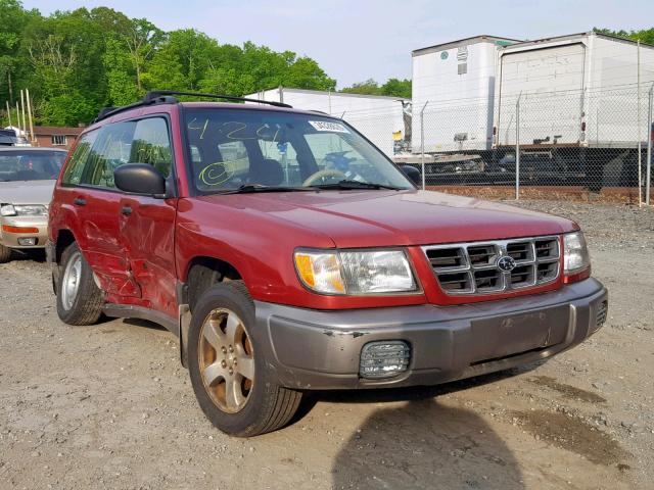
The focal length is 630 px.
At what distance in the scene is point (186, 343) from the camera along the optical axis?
11.3 feet

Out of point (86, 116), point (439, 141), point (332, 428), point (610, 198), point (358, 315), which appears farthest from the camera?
point (86, 116)

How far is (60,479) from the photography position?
2.80 metres

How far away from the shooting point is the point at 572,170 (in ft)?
53.4

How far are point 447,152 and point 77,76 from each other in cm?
6766

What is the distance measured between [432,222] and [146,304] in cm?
207

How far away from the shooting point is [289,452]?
301cm

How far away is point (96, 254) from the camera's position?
14.9ft

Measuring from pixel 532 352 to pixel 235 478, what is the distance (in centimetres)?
152

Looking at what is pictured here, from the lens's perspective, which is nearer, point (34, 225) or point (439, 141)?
point (34, 225)

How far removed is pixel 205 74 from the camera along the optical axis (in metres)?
70.5

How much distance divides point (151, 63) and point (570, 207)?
6472cm

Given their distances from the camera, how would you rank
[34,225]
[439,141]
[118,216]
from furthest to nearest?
[439,141]
[34,225]
[118,216]

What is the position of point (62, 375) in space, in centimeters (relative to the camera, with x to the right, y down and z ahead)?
(-175, 86, 415)

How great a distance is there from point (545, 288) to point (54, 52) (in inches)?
3425

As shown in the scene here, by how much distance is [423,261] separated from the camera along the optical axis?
275 centimetres

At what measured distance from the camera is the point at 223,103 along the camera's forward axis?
13.8 ft

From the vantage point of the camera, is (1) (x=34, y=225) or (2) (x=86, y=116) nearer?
(1) (x=34, y=225)

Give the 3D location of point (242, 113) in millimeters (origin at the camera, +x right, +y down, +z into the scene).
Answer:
(-558, -869, 4145)

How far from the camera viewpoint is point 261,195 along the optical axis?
3496mm

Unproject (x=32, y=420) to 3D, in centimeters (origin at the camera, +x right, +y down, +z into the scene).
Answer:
(-162, 96, 343)

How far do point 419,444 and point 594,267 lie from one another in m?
4.91

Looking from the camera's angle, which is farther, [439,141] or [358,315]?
[439,141]
